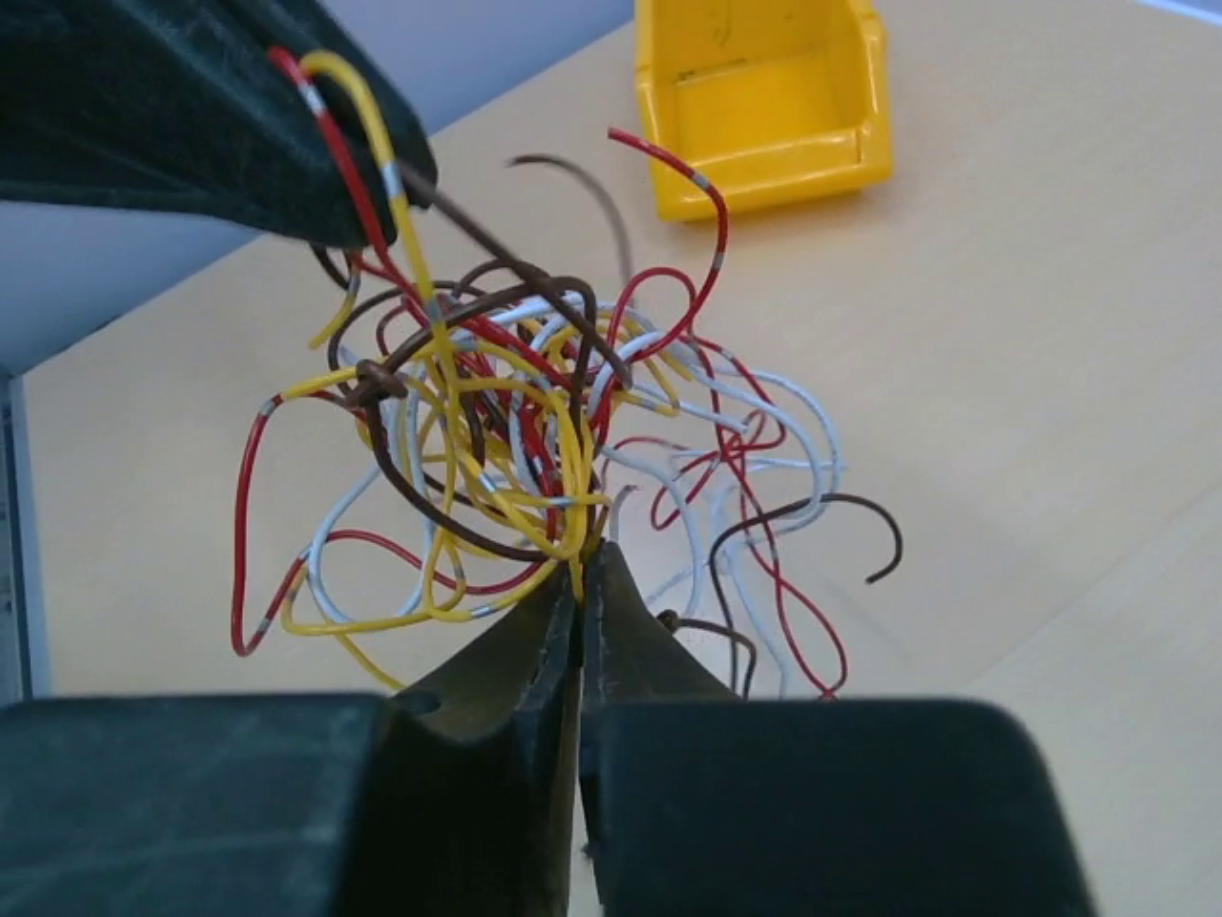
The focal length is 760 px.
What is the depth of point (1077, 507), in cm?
28.2
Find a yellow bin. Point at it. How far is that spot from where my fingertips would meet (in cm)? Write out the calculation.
Where the fingertips would meet: at (588, 562), depth ≈ 14.9 cm
Yellow bin: at (760, 90), depth ≈ 47.5 cm
Ahead = object depth − fingertip depth = 47.5 − 14.9 = 32.6 cm
Right of the fingertips ≈ 9.8 cm
Down from the fingertips ≈ -25.6 cm
Distance = √(ahead² + right² + down²) = √(32.6² + 9.8² + (-25.6)²) = 42.6 cm
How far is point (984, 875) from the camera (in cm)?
2.9
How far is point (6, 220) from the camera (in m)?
0.494
